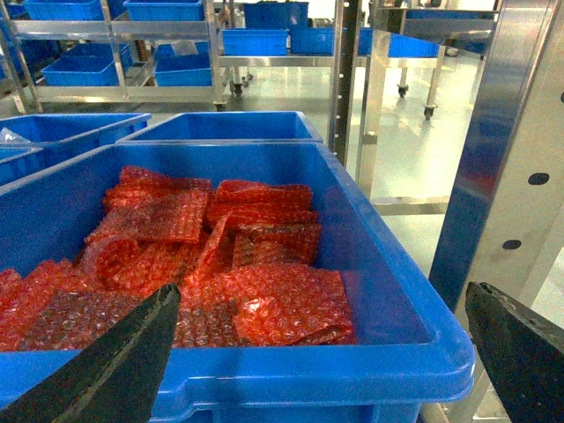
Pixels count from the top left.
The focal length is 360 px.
the steel post near (521, 176) offset from the fingertips along pointing direction:
12.7 cm.
the steel post near (521, 176) side relative to gripper (left/right):
Right.
